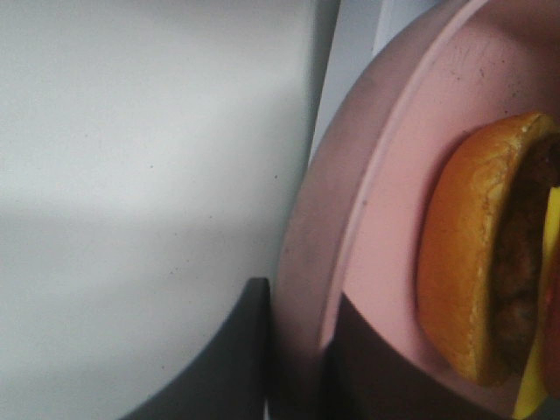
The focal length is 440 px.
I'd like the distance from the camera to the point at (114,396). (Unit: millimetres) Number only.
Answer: 187
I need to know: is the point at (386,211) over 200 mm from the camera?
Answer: no
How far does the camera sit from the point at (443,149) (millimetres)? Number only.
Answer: 148
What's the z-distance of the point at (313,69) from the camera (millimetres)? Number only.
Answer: 242
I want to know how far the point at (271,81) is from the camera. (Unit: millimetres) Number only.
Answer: 227
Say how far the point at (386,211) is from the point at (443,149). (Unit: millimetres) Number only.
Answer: 31
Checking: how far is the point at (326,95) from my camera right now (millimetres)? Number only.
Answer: 218
